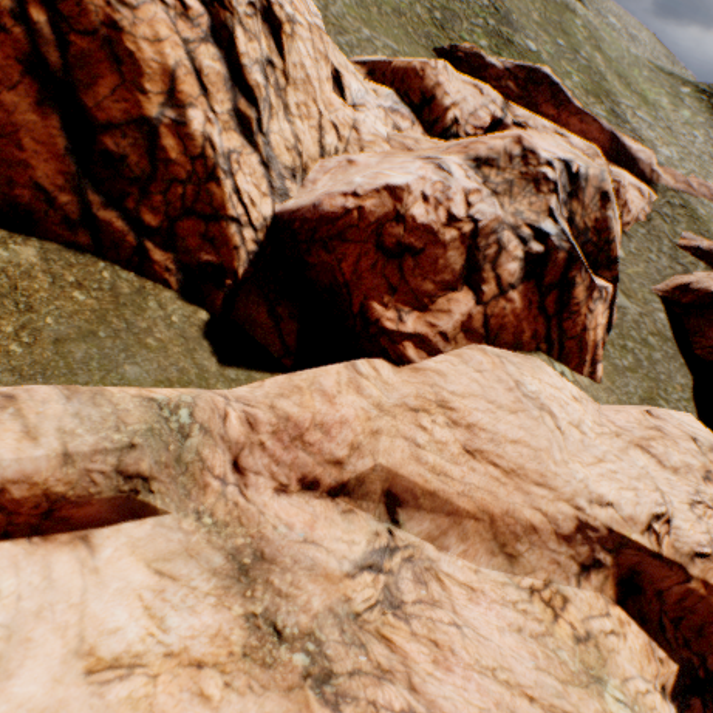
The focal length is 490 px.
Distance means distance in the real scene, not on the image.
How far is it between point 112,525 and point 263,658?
13.7 feet

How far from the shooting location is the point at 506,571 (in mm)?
12133

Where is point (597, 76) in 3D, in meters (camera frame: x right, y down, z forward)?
(21.41, -24.40, 46.27)

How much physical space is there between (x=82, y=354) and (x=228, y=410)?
376 cm

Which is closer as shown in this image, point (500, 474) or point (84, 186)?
point (500, 474)

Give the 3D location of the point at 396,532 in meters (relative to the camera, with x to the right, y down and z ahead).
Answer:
(1.00, 4.39, 11.80)

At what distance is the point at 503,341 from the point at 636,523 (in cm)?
724

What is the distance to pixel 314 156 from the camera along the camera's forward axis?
19.5 meters

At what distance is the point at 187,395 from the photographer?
487 inches

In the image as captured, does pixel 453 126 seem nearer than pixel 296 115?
No

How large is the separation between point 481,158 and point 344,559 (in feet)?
49.9

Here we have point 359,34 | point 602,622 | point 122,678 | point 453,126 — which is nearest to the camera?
point 122,678

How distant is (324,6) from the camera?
1195 inches

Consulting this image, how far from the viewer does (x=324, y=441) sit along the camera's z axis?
1273 centimetres

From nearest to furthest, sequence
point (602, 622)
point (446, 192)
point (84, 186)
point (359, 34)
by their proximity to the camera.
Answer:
point (602, 622)
point (84, 186)
point (446, 192)
point (359, 34)

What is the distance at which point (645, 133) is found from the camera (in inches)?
1695

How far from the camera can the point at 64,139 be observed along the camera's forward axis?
14105mm

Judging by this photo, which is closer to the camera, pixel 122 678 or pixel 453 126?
pixel 122 678

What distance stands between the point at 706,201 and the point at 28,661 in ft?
157

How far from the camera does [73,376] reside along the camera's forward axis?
39.5ft

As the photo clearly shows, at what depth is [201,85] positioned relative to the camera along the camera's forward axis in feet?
50.9

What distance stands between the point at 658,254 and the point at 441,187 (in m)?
22.4

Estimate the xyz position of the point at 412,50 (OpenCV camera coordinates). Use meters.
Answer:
(3.66, -19.52, 34.33)
